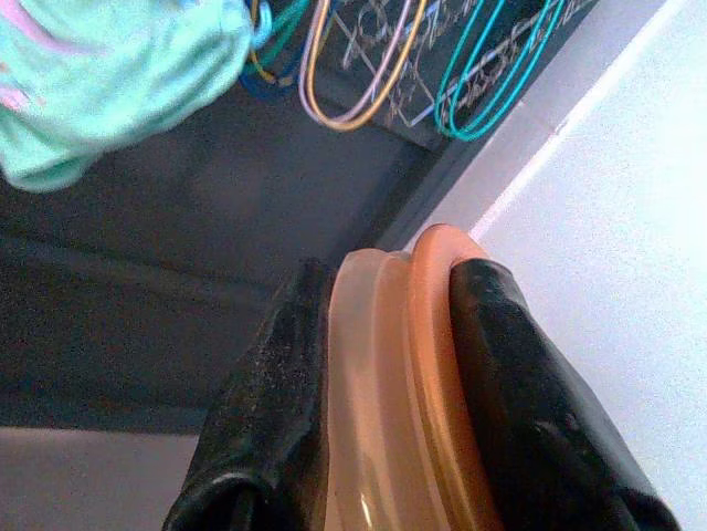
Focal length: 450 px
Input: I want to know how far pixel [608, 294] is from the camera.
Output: 435mm.
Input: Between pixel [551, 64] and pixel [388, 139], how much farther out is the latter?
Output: 105mm behind.
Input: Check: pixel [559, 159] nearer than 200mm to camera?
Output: no
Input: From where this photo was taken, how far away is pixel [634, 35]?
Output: Depth: 474mm.
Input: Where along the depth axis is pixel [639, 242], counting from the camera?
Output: It's 423mm away.
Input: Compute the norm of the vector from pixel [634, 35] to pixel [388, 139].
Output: It's about 310mm.
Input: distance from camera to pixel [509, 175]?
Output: Roughly 564mm from the viewpoint.
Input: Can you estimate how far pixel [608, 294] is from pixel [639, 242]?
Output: Best guess: 56mm.
